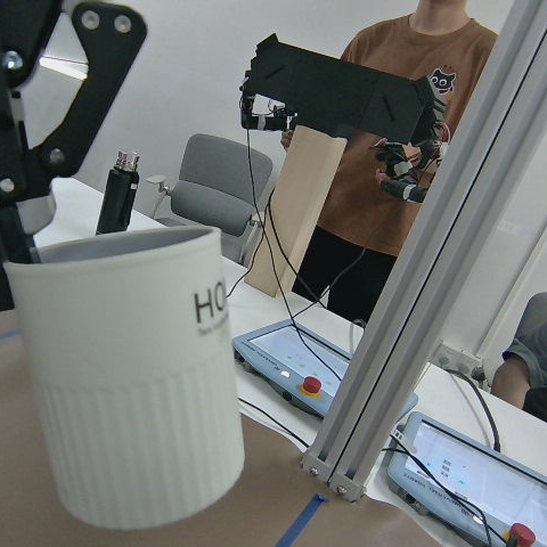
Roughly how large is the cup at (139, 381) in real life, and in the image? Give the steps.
Physical size: about 12.6 cm
Edge pixels: (109, 235), (168, 521)
Size in pixels = sqrt((168 - 109)^2 + (521 - 235)^2) = 292 px
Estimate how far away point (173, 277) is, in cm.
18.4
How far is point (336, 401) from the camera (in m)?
0.532
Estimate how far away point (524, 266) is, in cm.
212.0
